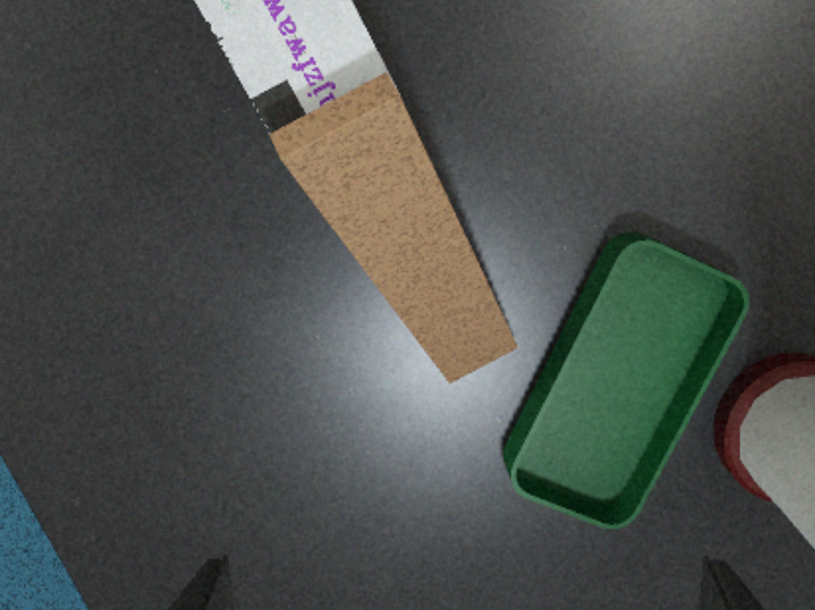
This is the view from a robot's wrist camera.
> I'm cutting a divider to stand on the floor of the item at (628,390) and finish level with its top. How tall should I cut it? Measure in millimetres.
24
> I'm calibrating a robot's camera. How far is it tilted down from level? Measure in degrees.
75
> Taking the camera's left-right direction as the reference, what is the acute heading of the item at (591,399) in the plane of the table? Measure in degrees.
66
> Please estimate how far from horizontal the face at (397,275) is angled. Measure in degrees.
48
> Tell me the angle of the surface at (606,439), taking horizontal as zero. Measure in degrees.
0
